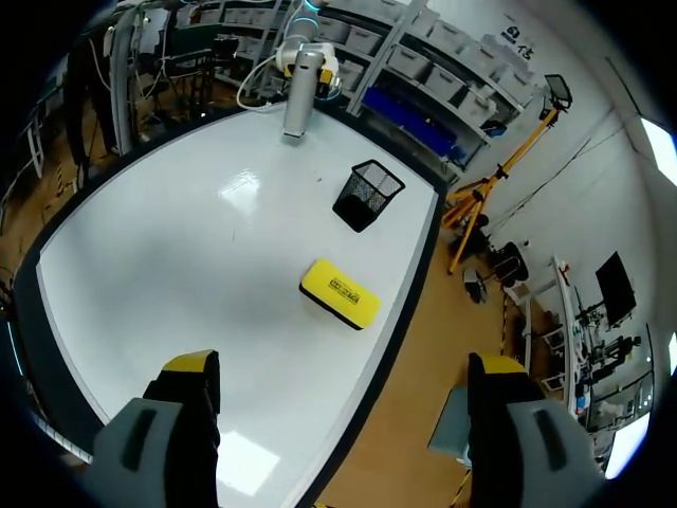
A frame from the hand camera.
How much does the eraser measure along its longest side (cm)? 11.2
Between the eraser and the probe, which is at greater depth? probe
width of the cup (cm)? 7.7
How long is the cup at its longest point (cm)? 12.0
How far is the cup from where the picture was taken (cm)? 34.4
